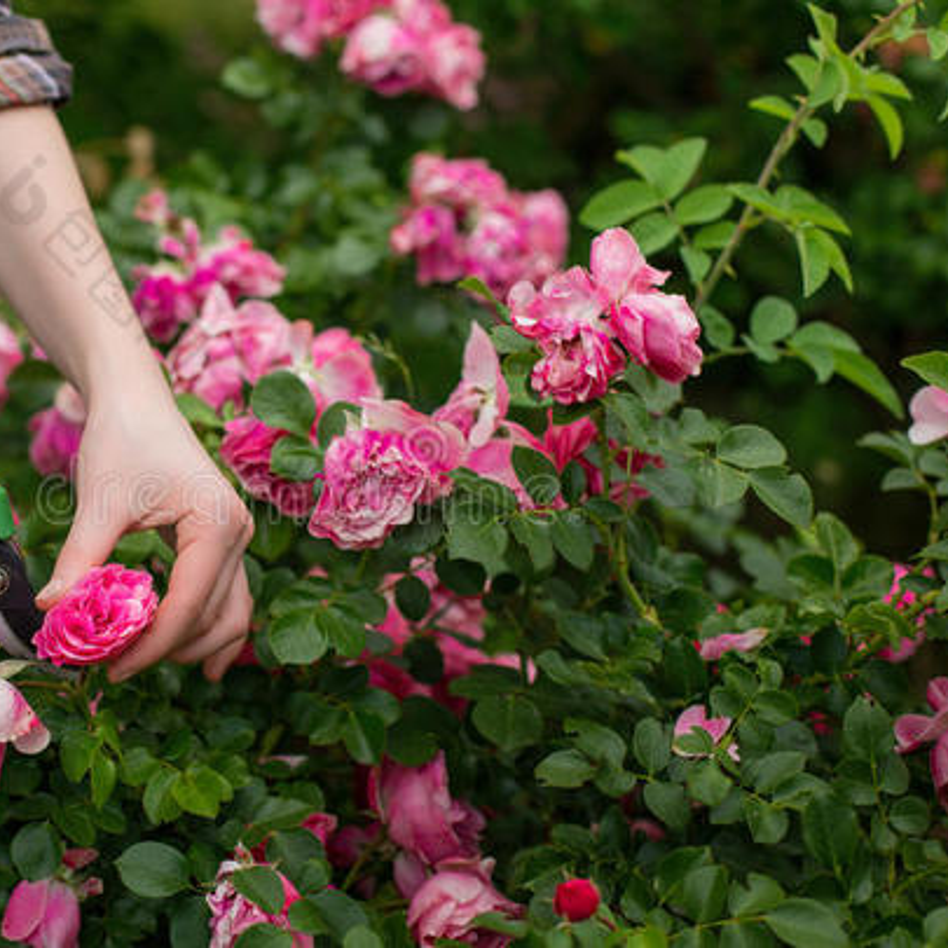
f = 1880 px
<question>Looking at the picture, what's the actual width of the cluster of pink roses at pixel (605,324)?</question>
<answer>~7.8 centimeters</answer>
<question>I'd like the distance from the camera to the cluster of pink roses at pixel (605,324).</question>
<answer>~81.9 centimeters</answer>
